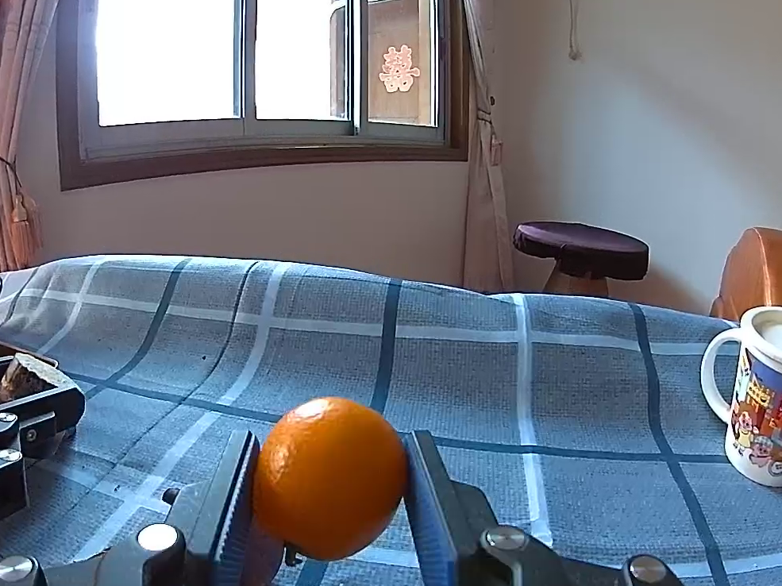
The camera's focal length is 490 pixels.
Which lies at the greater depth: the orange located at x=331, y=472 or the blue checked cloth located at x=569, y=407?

blue checked cloth

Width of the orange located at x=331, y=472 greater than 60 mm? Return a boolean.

False

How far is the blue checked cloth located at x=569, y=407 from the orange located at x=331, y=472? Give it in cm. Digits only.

28.1

